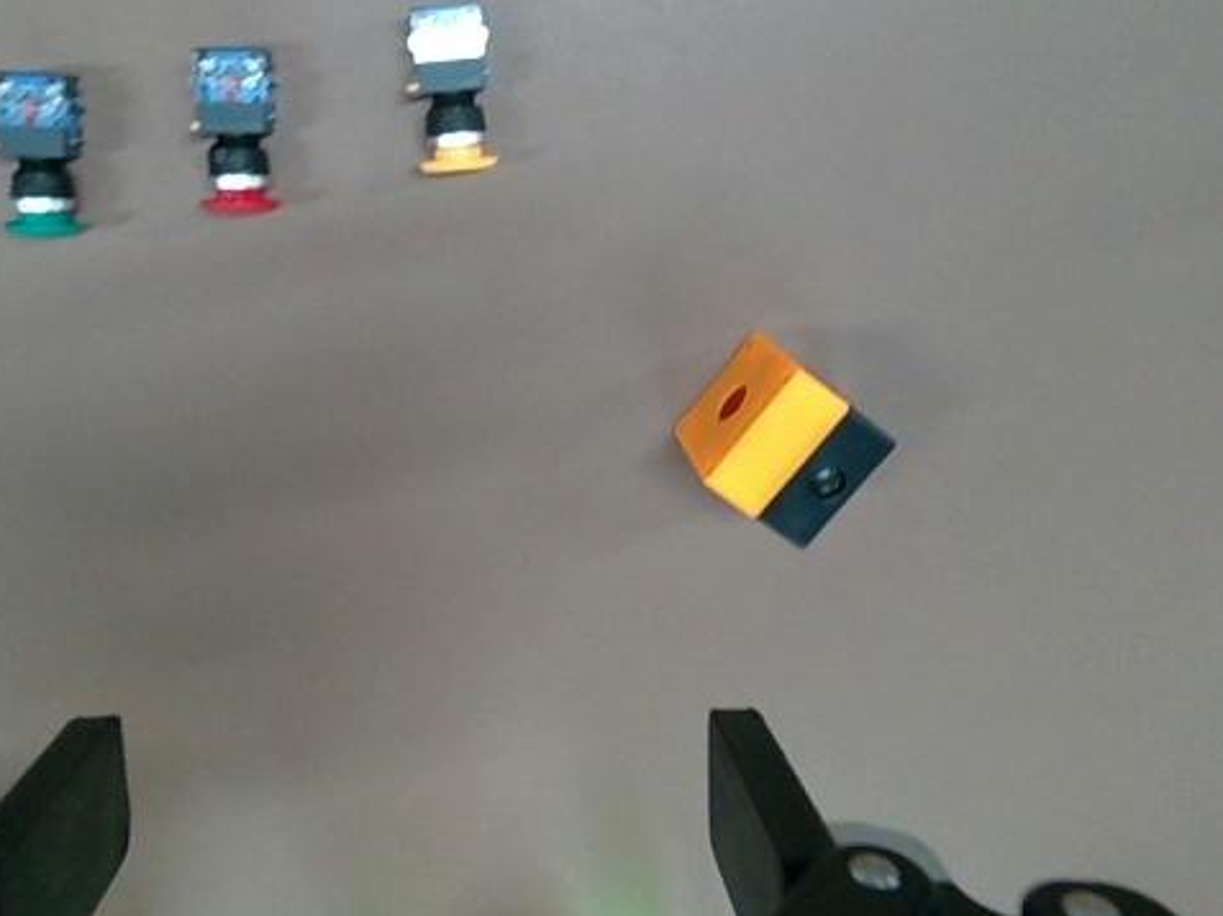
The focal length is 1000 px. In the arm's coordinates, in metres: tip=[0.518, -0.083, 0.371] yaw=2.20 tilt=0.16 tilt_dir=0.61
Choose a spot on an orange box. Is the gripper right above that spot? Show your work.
Orange box: at (780, 437)
Where the gripper would land: (456, 286)
Offset right in the image ≈ 0.157 m
Offset up in the image ≈ -0.062 m
Image right, in the arm's axes = (cos(yaw), sin(yaw)) = (cos(2.20), sin(2.20)) = (-0.589, 0.808)
Image up, in the arm's axes = (-sin(yaw), cos(yaw)) = (-0.808, -0.589)
Move = offset right × image right + offset up × image up = 0.157 × (-0.589, 0.808) + (-0.062) × (-0.808, -0.589) = (-0.042, 0.163) m
New position = tip + move = (0.518, -0.083) + (-0.042, 0.163) = (0.476, 0.080) m
Length of the move = √((-0.042)² + 0.163²) = 0.168 m
Lined up (within 0.02 m)? 0.168 ≥ 0.02, so no
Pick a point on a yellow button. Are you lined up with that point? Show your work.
Yellow button: at (452, 80)
Where the gripper would land: (456, 286)
Offset right in the image ≈ 0.000 m
Offset up in the image ≈ 0.104 m
Image right, in the arm's axes = (cos(yaw), sin(yaw)) = (cos(2.20), sin(2.20)) = (-0.589, 0.808)
Image up, in the arm's axes = (-sin(yaw), cos(yaw)) = (-0.808, -0.589)
Move = offset right × image right + offset up × image up = 0.000 × (-0.589, 0.808) + 0.104 × (-0.808, -0.589) = (-0.084, -0.061) m
New position = tip + move = (0.518, -0.083) + (-0.084, -0.061) = (0.434, -0.144) m
Length of the move = √((-0.084)² + (-0.061)²) = 0.104 m
Lined up (within 0.02 m)? 0.104 ≥ 0.02, so no
